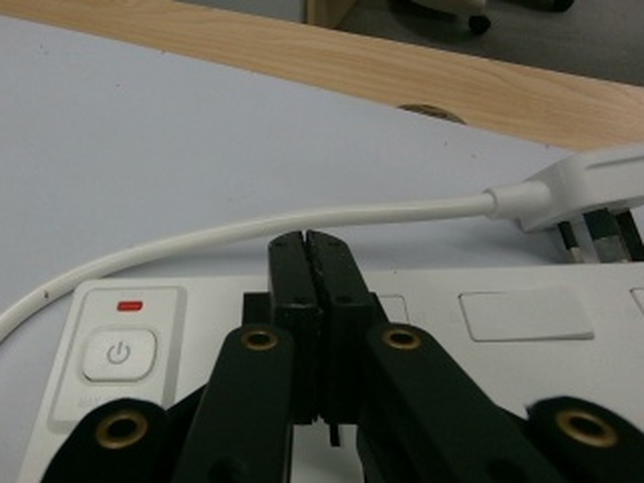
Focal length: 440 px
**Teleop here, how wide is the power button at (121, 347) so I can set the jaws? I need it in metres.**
Maybe 0.017 m.

